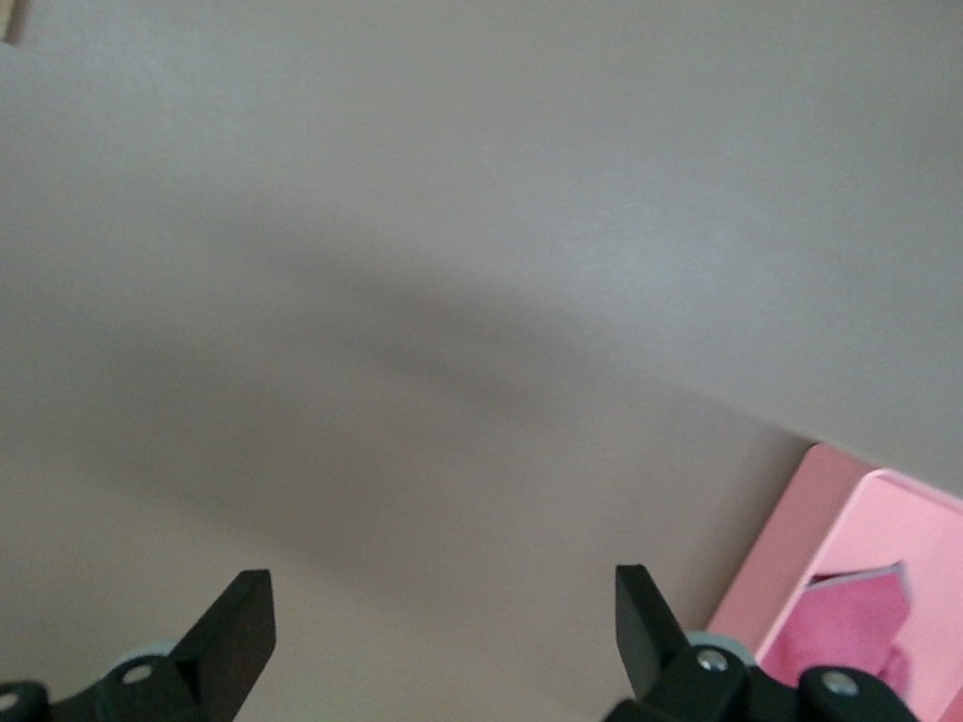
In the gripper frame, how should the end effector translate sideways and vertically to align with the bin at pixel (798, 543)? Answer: Right: 0.257 metres, down: 0.113 metres
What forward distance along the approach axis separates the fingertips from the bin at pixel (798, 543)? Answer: 0.272 metres
